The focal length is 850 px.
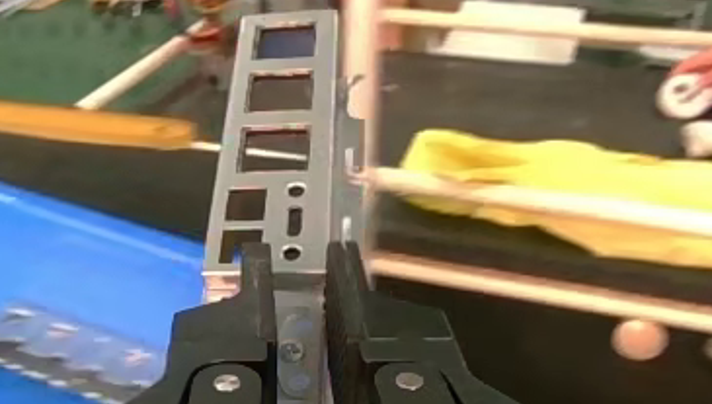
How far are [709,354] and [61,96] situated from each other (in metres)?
3.12

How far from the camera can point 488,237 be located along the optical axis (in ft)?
3.30

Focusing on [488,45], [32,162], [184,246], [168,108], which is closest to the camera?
[184,246]

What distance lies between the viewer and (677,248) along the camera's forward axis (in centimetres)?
95.7

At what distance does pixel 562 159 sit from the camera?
1083 mm

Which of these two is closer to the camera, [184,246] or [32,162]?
[184,246]

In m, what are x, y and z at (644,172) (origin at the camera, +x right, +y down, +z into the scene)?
(0.332, -0.031, 1.045)

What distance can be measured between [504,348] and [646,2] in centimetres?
259.1

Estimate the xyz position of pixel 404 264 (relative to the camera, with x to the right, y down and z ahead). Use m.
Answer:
(0.054, 0.076, 1.021)

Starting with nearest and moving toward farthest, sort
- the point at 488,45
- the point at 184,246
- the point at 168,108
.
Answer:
the point at 184,246 → the point at 168,108 → the point at 488,45

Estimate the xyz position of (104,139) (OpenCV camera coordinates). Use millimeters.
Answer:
(-207, -51, 683)

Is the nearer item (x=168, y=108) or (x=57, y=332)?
(x=57, y=332)

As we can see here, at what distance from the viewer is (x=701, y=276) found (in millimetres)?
955

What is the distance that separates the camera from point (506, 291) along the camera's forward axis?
1.00m

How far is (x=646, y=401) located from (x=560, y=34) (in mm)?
686

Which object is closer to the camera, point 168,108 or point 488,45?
point 168,108

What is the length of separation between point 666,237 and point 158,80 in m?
0.87

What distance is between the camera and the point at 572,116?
4.418 feet

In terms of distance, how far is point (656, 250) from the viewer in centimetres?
96.4

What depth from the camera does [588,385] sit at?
1.39 meters

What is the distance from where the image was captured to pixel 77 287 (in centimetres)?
40.7

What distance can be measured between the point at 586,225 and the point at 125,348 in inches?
27.06

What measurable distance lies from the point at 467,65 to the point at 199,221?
1084mm
